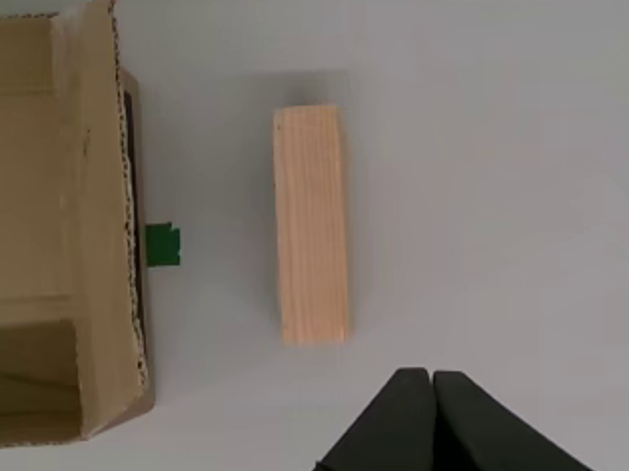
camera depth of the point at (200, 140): 0.473 m
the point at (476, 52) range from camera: 0.461 m
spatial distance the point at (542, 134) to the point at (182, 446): 0.279 m
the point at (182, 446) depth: 0.455 m
